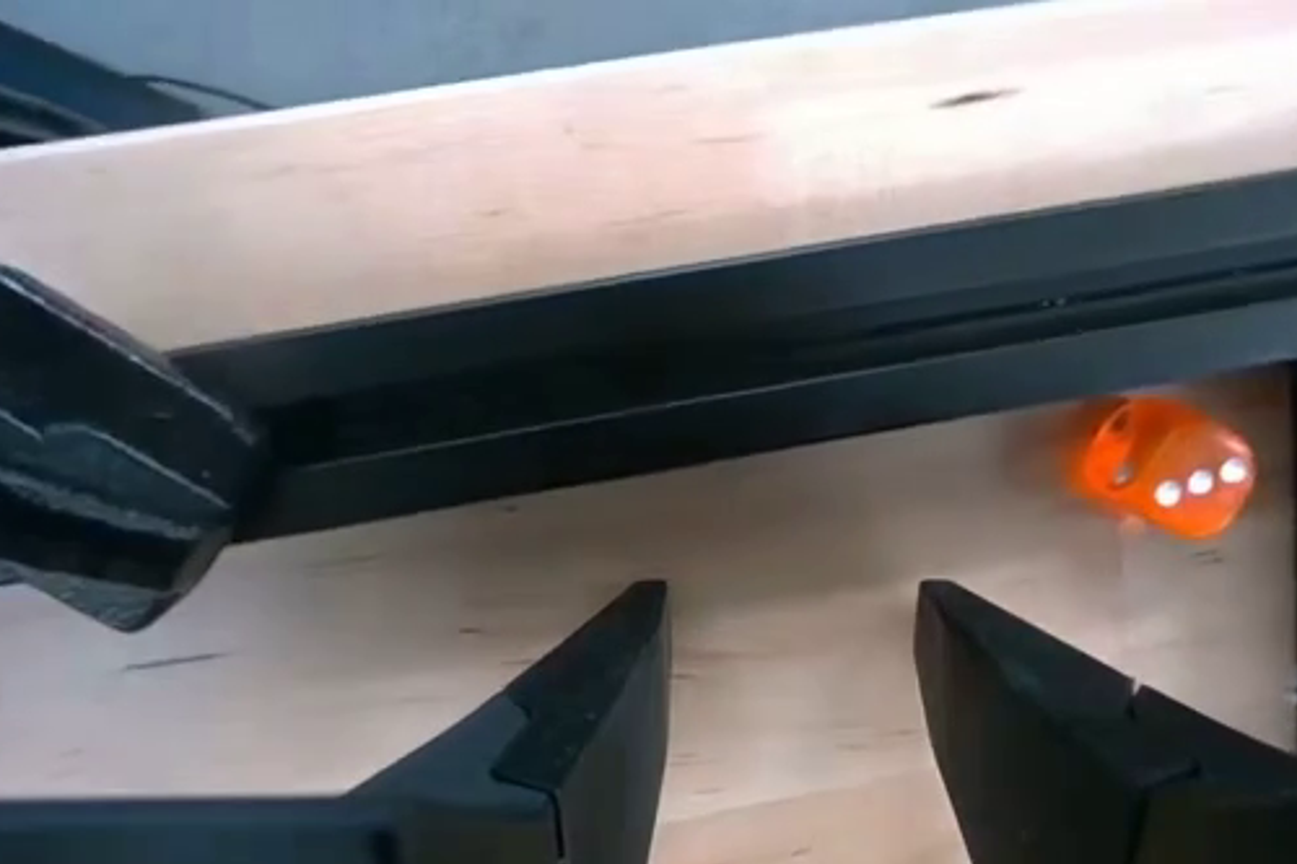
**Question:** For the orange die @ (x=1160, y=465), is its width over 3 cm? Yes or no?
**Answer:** no

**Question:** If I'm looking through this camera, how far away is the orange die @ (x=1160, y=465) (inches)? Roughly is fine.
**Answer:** 4 in

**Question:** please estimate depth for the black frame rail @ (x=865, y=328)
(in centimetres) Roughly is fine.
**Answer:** 9 cm

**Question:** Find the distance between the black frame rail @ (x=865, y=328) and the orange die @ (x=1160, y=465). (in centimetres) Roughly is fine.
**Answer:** 4 cm

